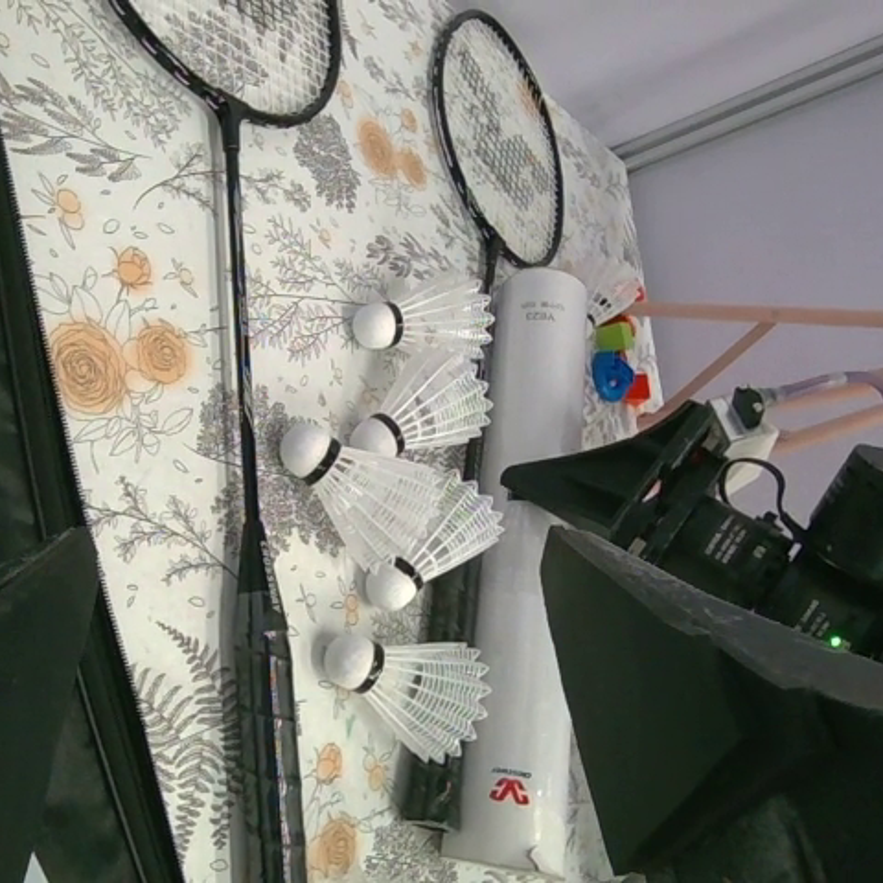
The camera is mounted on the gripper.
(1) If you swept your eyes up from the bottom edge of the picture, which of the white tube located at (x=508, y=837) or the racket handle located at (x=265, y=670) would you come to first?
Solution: the white tube
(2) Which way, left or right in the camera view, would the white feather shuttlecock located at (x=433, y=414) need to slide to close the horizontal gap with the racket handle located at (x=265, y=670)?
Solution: left
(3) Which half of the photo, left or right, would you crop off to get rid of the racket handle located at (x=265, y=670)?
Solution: left
